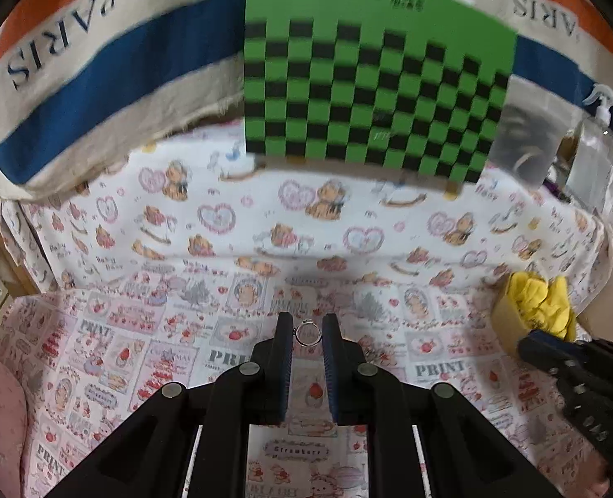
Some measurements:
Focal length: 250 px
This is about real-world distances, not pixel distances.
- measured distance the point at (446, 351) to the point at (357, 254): 13.1 centimeters.
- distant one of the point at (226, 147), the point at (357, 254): The point at (357, 254).
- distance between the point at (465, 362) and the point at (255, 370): 21.5 centimeters.
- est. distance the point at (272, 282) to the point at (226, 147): 13.9 centimeters.
